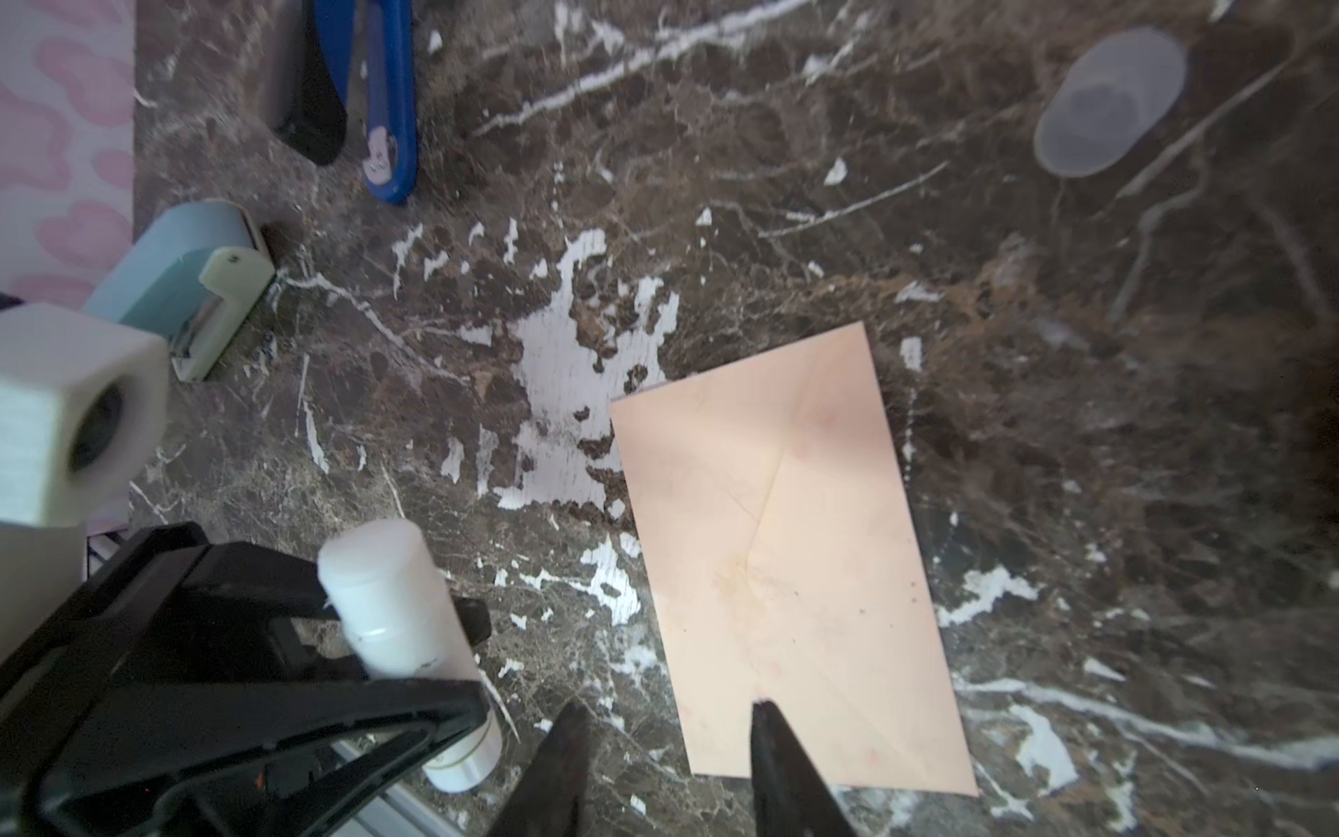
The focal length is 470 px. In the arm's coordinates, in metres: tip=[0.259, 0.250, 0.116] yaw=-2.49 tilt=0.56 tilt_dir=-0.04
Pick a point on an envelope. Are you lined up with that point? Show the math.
Envelope: pixel (760, 460)
Going straight down, the gripper lands at: (772, 524)
Offset right in the image ≈ -0.006 m
Offset up in the image ≈ 0.023 m
Image right, in the arm's axes = (cos(yaw), sin(yaw)) = (cos(-2.49), sin(-2.49)) = (-0.795, -0.606)
Image up, in the arm's axes = (-sin(yaw), cos(yaw)) = (0.606, -0.795)
Move = offset right · image right + offset up · image up = -0.006 · (-0.795, -0.606) + 0.023 · (0.606, -0.795) = (0.019, -0.015) m
Target = tip + move = (0.259, 0.250) + (0.019, -0.015) = (0.278, 0.235) m
Distance to move = √(0.019² + (-0.015)²) = 0.024 m
Lined up (within 0.02 m)? 0.024 ≥ 0.02, so no
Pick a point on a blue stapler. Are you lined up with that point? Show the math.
Blue stapler: pixel (183, 289)
Going straight down, the gripper lands at: (772, 524)
Offset right in the image ≈ -0.378 m
Offset up in the image ≈ 0.103 m
Image right, in the arm's axes = (cos(yaw), sin(yaw)) = (cos(-2.49), sin(-2.49)) = (-0.795, -0.606)
Image up, in the arm's axes = (-sin(yaw), cos(yaw)) = (0.606, -0.795)
Move = offset right · image right + offset up · image up = -0.378 · (-0.795, -0.606) + 0.103 · (0.606, -0.795) = (0.363, 0.147) m
Target = tip + move = (0.259, 0.250) + (0.363, 0.147) = (0.622, 0.397) m
Distance to move = √(0.363² + 0.147²) = 0.392 m
Lined up (within 0.02 m)? 0.392 ≥ 0.02, so no
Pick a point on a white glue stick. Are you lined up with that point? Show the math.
White glue stick: pixel (383, 582)
Going straight down, the gripper lands at: (772, 524)
Offset right in the image ≈ -0.069 m
Offset up in the image ≈ 0.011 m (as if seen from straight overhead; perspective puts the point's pixel below the landing spot)
Image right, in the arm's axes = (cos(yaw), sin(yaw)) = (cos(-2.49), sin(-2.49)) = (-0.795, -0.606)
Image up, in the arm's axes = (-sin(yaw), cos(yaw)) = (0.606, -0.795)
Move = offset right · image right + offset up · image up = -0.069 · (-0.795, -0.606) + 0.011 · (0.606, -0.795) = (0.062, 0.033) m
Target = tip + move = (0.259, 0.250) + (0.062, 0.033) = (0.321, 0.283) m
Distance to move = √(0.062² + 0.033²) = 0.070 m
Lined up (within 0.02 m)? 0.070 ≥ 0.02, so no
